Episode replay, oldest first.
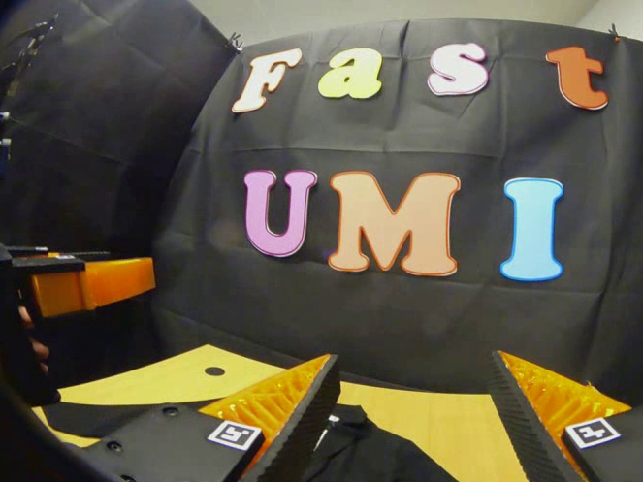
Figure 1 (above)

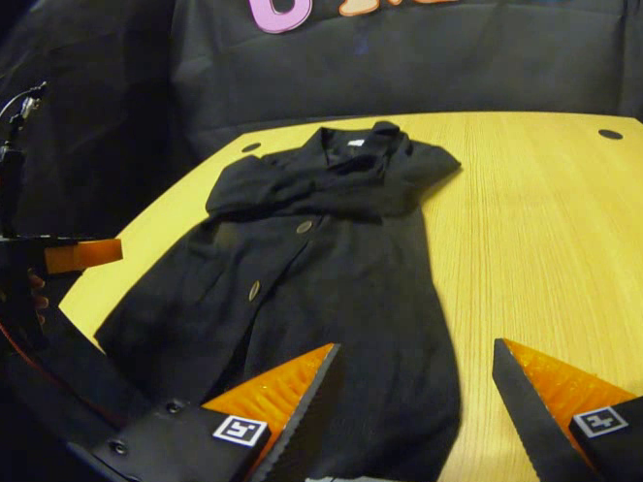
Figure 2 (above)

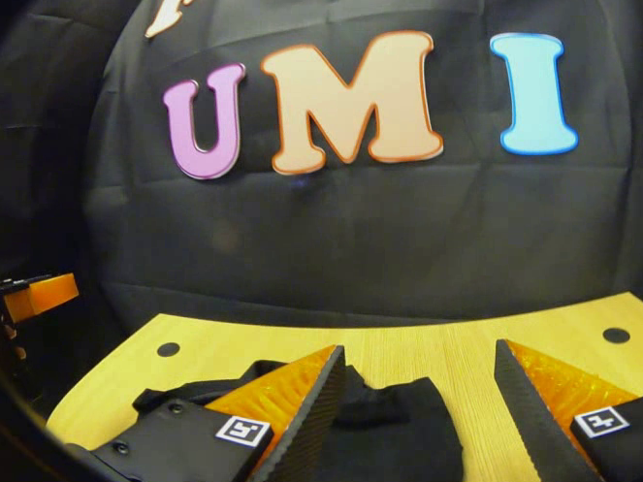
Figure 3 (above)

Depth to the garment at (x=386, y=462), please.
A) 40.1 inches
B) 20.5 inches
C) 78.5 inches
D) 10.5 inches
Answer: D
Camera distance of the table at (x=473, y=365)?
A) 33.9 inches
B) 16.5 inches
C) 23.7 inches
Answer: B
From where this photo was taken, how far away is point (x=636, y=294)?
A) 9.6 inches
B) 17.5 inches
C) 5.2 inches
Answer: B
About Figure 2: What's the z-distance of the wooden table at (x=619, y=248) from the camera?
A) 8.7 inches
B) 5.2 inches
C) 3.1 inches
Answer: A
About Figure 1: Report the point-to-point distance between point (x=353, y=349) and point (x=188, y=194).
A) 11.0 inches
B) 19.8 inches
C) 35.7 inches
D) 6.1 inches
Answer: C
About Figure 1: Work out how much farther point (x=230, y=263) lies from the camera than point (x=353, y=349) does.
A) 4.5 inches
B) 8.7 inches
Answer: B
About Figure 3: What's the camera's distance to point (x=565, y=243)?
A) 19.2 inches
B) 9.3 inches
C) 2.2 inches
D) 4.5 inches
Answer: A
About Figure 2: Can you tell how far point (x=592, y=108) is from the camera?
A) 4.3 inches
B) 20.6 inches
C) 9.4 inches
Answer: B
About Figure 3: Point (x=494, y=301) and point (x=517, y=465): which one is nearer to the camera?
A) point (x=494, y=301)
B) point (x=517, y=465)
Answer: B
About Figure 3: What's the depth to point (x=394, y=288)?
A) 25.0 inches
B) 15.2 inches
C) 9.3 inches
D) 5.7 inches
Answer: A
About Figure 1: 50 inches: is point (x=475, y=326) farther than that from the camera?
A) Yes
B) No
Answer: B
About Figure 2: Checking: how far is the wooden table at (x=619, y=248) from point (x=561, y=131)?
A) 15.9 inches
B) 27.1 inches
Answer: A
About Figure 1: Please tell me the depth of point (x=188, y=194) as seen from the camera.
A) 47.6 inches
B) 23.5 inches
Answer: A
